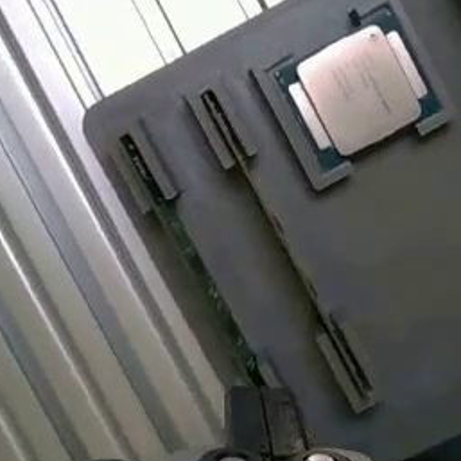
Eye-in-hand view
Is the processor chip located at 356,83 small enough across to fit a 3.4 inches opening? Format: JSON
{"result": true}
